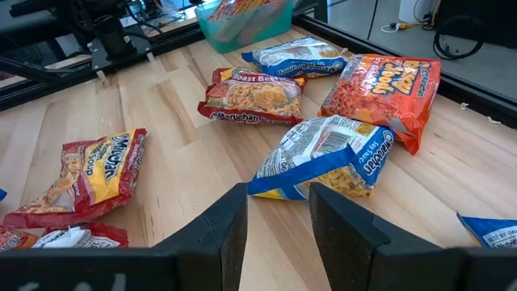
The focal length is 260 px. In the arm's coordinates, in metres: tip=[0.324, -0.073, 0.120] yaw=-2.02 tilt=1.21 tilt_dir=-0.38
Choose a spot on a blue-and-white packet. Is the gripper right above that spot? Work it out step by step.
Blue-and-white packet: at (324, 158)
Where the gripper would land: below the image
Offset right in the image ≈ 0.033 m
Offset up in the image ≈ 0.085 m
Image right, in the arm's axes = (cos(yaw), sin(yaw)) = (cos(-2.02), sin(-2.02)) = (-0.434, -0.901)
Image up, in the arm's axes = (-sin(yaw), cos(yaw)) = (0.901, -0.434)
Move = offset right × image right + offset up × image up = 0.033 × (-0.434, -0.901) + 0.085 × (0.901, -0.434) = (0.062, -0.067) m
Goal = tip + move = (0.324, -0.073) + (0.062, -0.067) = (0.386, -0.140) m
Length of the move = √(0.062² + (-0.067)²) = 0.091 m
Lined up (within 0.02 m)? 0.091 ≥ 0.02, so no
